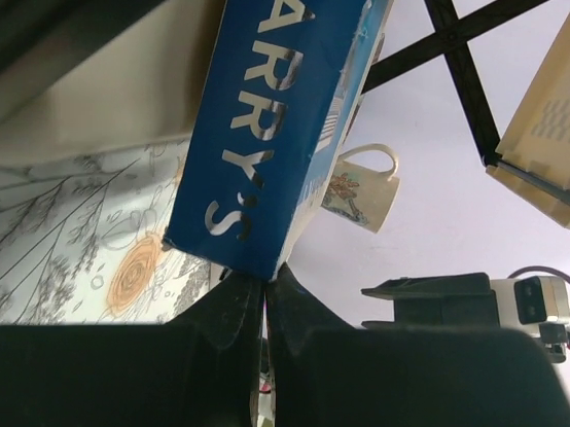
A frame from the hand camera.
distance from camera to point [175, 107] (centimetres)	9.9
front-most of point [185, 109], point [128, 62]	point [128, 62]
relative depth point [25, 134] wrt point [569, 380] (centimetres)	-83.9
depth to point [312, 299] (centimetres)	9.3
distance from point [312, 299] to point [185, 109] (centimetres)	5.8
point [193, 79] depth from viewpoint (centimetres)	10.3
